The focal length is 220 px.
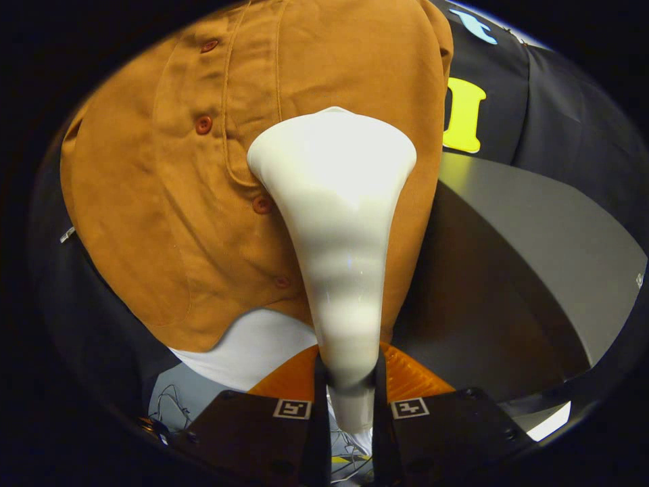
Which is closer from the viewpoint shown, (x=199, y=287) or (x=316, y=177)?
(x=316, y=177)

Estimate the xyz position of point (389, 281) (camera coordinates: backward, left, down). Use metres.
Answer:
(-0.197, -0.060, 0.040)

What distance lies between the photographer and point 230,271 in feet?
0.564

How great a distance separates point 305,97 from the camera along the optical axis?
110 millimetres

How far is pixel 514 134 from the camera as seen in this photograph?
0.515 metres

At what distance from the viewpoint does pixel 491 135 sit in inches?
20.90

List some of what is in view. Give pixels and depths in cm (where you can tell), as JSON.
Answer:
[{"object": "brown shirt", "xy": [185, 203], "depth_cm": 13.6}, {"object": "white garment steamer", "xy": [337, 223]}, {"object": "grey panel", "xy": [543, 250], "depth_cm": 8.1}]

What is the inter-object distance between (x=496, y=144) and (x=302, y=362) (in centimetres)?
93.3

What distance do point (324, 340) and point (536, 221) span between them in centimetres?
17.7

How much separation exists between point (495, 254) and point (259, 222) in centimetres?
15.6

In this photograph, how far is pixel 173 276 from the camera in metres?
0.169

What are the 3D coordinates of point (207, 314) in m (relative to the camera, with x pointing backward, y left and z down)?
(-0.198, 0.125, 0.082)

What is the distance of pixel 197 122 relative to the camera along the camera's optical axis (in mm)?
107

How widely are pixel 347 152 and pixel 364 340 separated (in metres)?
0.114

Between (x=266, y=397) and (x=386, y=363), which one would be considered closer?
(x=266, y=397)

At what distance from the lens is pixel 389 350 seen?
0.122m

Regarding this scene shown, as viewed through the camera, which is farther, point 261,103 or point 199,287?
point 199,287

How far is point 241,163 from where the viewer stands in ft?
0.424
